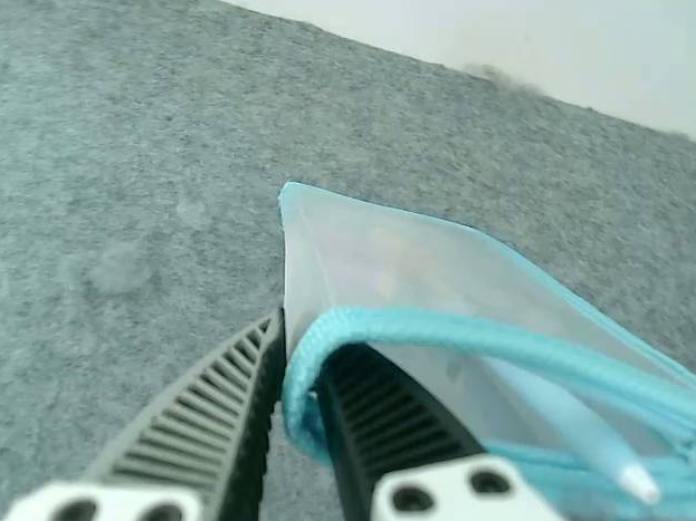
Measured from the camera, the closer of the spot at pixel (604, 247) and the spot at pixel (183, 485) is the spot at pixel (183, 485).
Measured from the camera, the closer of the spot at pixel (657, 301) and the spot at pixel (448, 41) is the spot at pixel (657, 301).
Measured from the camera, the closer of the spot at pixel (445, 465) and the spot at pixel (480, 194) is the spot at pixel (445, 465).
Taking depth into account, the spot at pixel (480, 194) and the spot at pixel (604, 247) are 79 mm apart.
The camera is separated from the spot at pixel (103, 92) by 310 mm.
